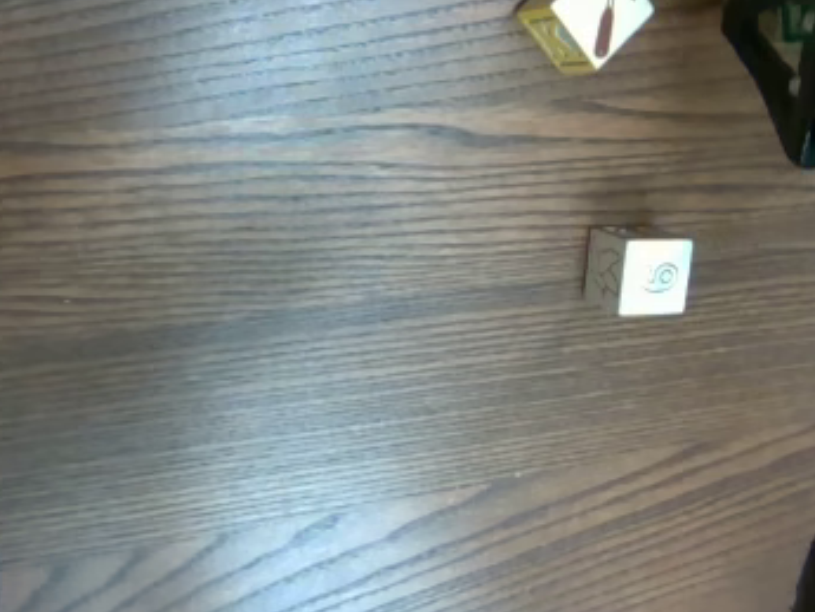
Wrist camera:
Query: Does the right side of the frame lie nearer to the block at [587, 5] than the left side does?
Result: yes
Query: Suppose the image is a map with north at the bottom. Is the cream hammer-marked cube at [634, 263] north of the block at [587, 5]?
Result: yes
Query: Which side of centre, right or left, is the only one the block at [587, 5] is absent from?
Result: left
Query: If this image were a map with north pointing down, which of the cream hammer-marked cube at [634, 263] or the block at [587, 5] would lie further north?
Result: the cream hammer-marked cube
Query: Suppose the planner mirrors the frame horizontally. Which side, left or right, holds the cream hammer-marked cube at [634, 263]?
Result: left
